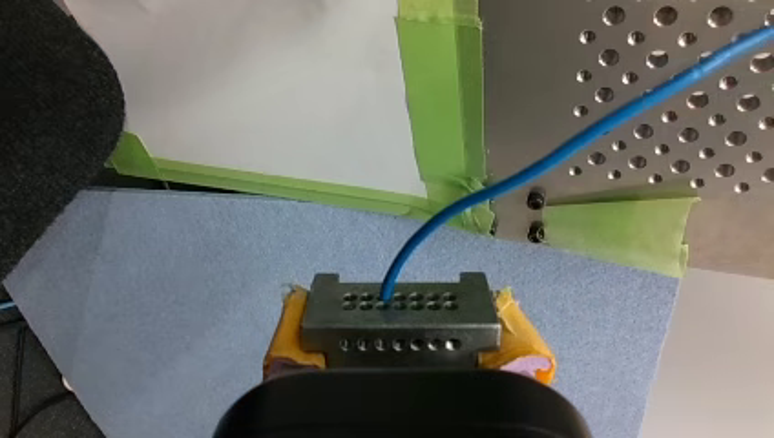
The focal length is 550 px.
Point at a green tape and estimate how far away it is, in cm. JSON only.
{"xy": [627, 232], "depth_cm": 31.5}
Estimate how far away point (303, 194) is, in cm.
42.4
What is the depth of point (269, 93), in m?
0.351
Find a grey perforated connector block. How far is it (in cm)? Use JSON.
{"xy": [431, 329], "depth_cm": 11.4}
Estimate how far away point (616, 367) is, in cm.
47.0
